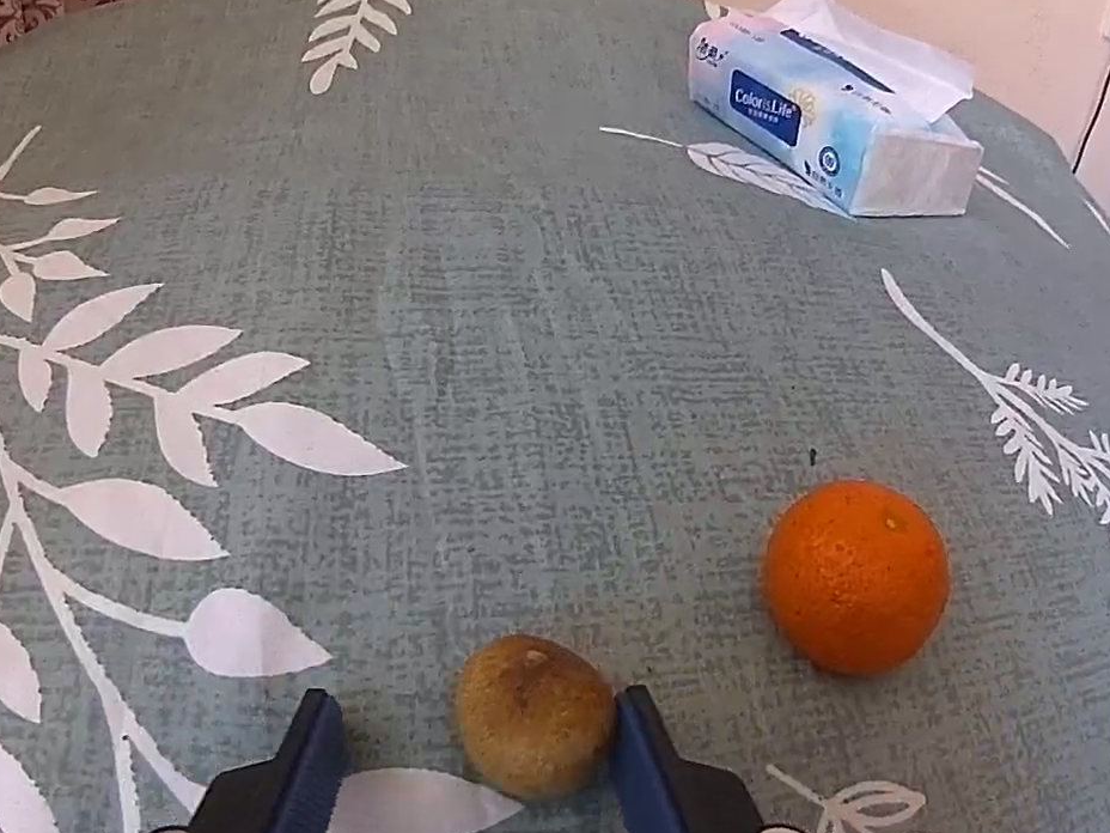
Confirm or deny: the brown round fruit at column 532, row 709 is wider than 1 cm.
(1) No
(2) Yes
(2)

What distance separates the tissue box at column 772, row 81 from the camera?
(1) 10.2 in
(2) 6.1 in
(1)

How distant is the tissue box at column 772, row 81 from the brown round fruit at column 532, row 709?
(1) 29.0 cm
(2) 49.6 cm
(1)

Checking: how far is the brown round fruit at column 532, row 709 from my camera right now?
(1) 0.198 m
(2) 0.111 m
(2)

